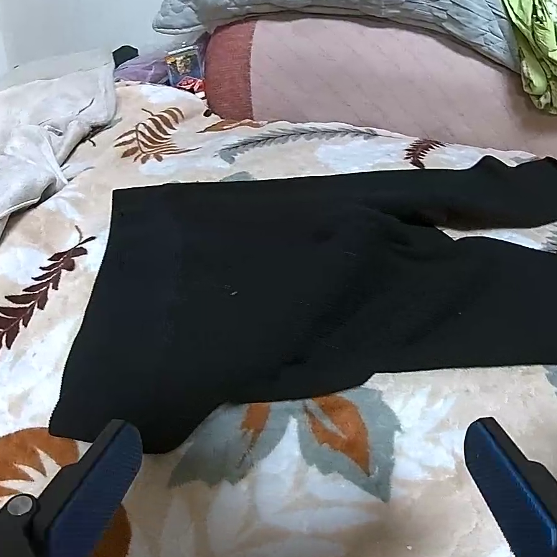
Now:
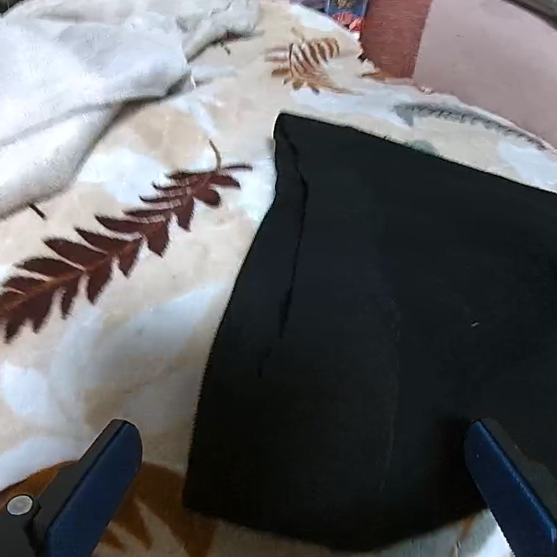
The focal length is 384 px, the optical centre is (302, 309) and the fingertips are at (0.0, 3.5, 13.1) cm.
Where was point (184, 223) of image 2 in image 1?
[55, 286]
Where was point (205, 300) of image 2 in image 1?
[66, 328]
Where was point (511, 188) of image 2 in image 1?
[311, 184]
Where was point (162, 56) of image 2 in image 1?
[30, 174]
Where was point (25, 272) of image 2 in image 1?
out of view
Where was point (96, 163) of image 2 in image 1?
out of view
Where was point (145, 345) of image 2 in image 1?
[37, 362]
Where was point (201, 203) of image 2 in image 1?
[64, 270]
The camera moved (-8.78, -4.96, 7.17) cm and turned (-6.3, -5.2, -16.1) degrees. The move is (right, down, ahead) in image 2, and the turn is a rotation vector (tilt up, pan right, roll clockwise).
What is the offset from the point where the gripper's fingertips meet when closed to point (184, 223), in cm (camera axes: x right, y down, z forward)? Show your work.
Match in image 1: (55, 286)
Lens distortion: too large to triangulate
Depth ≈ 18.3 cm
Right of the camera ≈ -5.9 cm
Down from the camera ≈ -4.3 cm
Offset = (right, down, depth) − fingertips = (-5.9, -4.3, 18.3) − (0.0, 3.5, 13.1) = (-5.9, -7.8, 5.2) cm
If I closed now, would that point be between the fingertips? no
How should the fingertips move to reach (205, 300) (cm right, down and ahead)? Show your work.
Match in image 1: (66, 328)
Lens distortion: too large to triangulate
Depth ≈ 16.3 cm
Right of the camera = (x − centre x) × depth / focal length = (205 − 302) × 16.3 / 384 = -4.1 cm
Down from the camera = (y − centre y) × depth / focal length = (300 − 309) × 16.3 / 384 = -0.4 cm
Offset = (right, down, depth) − fingertips = (-4.1, -0.4, 16.3) − (0.0, 3.5, 13.1) = (-4.1, -3.9, 3.2) cm
If I closed now, would that point be between the fingertips? no
